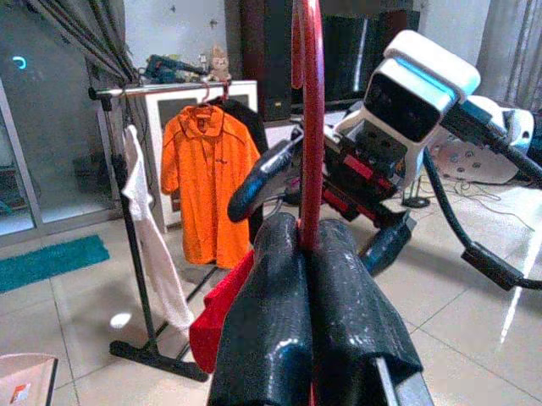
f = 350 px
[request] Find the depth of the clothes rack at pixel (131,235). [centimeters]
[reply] approx. 97.0cm
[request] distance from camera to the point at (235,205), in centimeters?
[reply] approx. 19.5cm
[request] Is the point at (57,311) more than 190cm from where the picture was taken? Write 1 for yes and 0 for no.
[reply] 0
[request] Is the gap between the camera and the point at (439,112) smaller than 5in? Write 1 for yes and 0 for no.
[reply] 0
